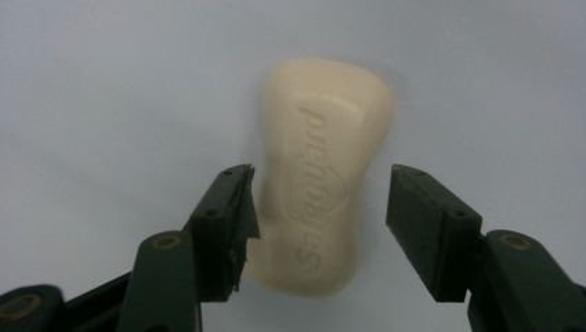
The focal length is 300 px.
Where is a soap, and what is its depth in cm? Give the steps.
Pixel: (326, 100)
Edges: (307, 296), (330, 61)
Span in the image = √((330 − 307)² + (296 − 61)²) = 236 px
Physical span ≈ 9.4 cm
Depth = focal length × physical span / span in the image = 300 × 9.4 / 236 = 11.9 cm
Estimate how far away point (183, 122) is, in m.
0.141
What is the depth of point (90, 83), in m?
0.138
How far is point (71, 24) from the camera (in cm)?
13.3
